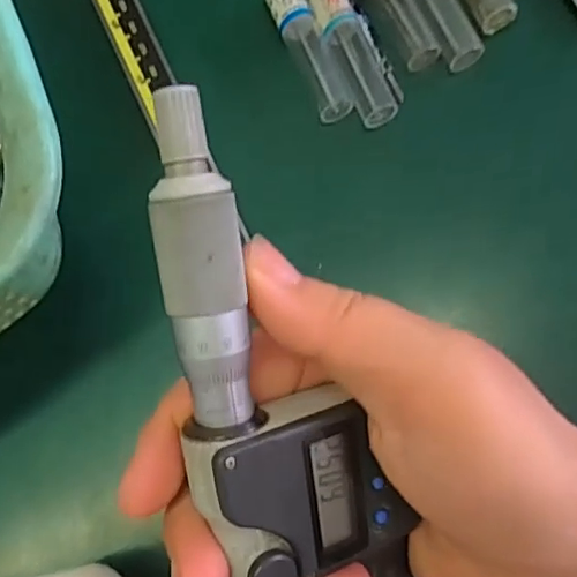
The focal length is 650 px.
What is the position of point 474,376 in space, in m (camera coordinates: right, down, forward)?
(0.039, 0.019, 0.138)

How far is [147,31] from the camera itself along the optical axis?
26.2 centimetres

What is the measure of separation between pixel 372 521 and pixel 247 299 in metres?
0.065

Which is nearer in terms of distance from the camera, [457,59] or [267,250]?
[267,250]

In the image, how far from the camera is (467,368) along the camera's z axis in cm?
13.8

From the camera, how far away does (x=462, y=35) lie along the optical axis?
249mm

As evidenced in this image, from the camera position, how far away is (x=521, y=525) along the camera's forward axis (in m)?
0.138

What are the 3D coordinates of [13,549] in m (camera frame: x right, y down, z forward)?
(-0.106, 0.100, 0.235)

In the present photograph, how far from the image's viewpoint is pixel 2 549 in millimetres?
235

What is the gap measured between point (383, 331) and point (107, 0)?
19.4cm

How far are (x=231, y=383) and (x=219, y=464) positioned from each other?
18 millimetres

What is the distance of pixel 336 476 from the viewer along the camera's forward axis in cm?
15.5

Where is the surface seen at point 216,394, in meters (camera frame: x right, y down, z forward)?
(-0.016, 0.024, 0.143)

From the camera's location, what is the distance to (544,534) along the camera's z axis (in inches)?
5.52

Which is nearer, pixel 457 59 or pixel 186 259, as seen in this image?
pixel 186 259

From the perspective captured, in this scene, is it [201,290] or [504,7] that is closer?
[201,290]

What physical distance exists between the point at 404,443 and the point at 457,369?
20 mm

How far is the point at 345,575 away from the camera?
0.504 ft

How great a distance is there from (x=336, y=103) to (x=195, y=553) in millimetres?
168

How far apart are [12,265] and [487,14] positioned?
0.602ft

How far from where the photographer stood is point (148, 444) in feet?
0.484
